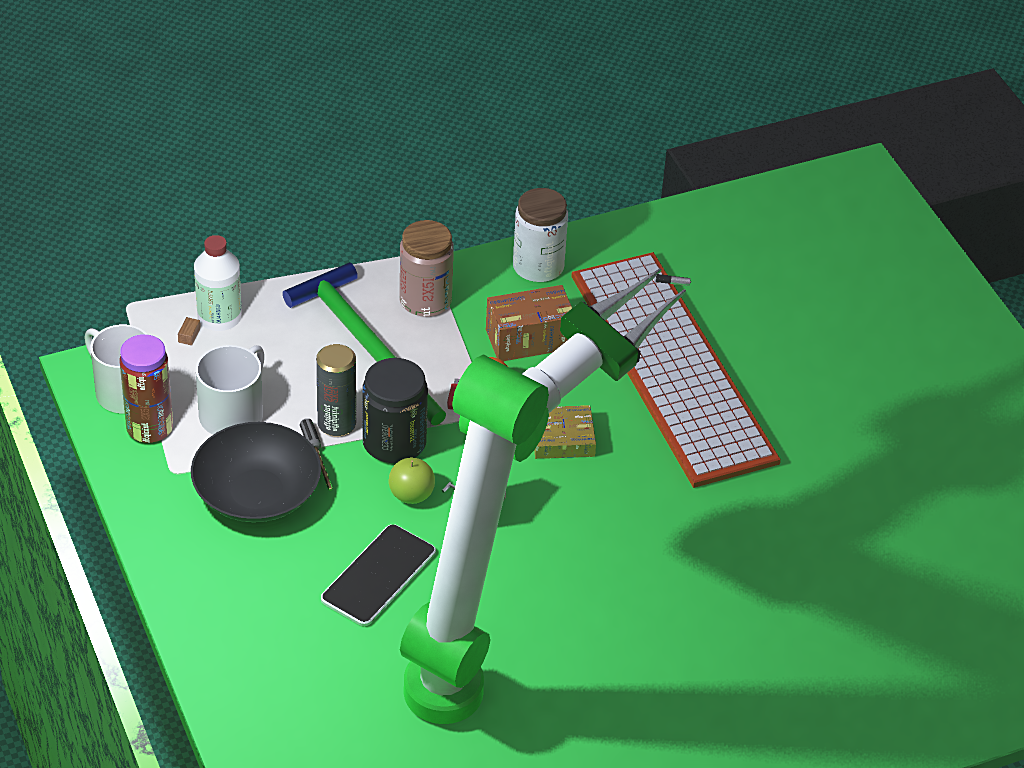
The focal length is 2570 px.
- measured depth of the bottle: 11.7 ft
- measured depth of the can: 11.3 ft
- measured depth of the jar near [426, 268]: 11.8 ft
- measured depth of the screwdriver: 11.4 ft
